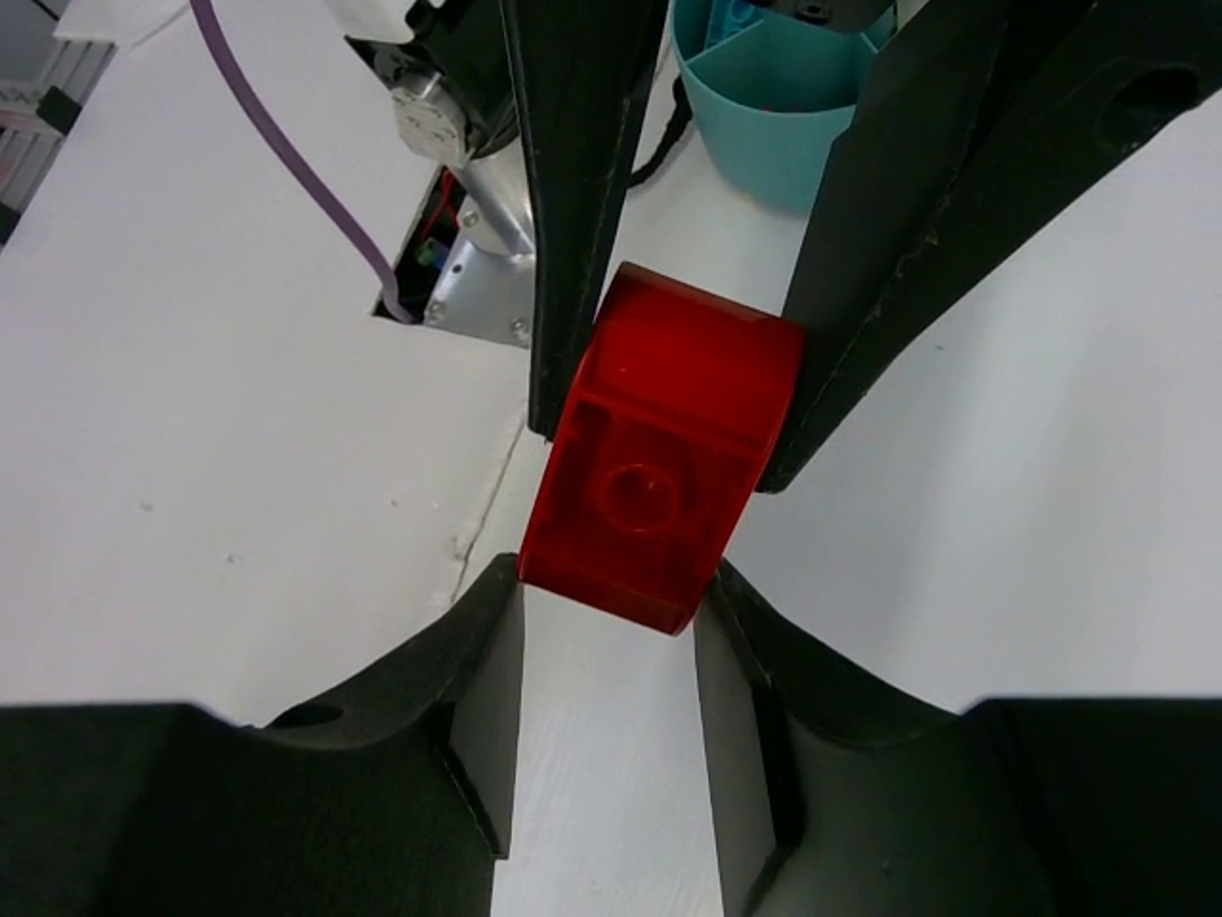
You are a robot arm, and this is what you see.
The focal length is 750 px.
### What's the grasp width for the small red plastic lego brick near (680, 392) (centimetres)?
Approximately 3.2 cm.

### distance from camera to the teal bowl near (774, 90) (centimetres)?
Its depth is about 37.9 cm.

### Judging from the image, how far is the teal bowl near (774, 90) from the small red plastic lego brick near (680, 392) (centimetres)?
Close to 32.8 cm.

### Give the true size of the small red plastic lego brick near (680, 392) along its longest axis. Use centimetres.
Estimated 5.7 cm.

